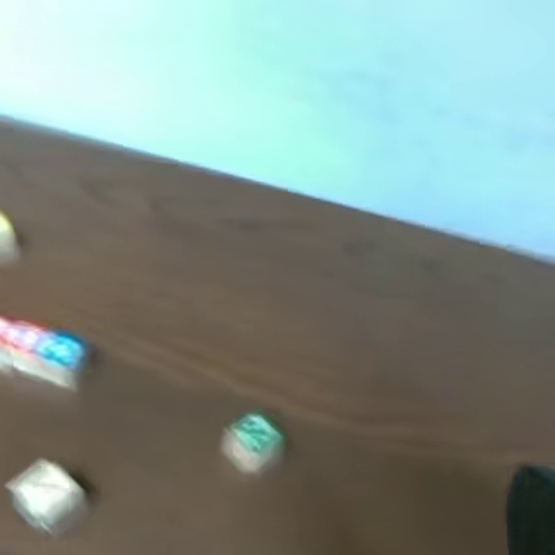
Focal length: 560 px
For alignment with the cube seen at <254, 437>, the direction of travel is right.
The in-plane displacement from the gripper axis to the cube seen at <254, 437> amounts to 1.8 centimeters to the right and 19.9 centimeters down.
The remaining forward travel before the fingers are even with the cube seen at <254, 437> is 27.6 centimeters.
